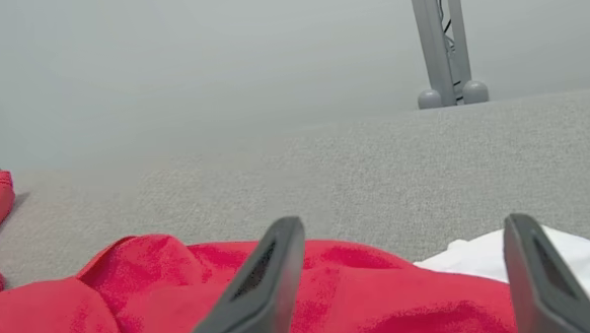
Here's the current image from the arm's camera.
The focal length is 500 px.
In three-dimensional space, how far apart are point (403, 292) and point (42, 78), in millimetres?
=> 893 millimetres.
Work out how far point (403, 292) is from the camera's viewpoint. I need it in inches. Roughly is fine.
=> 9 inches.
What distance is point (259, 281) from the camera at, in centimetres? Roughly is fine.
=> 9 centimetres.
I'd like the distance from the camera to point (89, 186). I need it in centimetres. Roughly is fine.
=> 58 centimetres.
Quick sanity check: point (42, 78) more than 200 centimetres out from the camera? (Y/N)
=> N.
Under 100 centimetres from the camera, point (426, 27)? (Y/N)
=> Y.
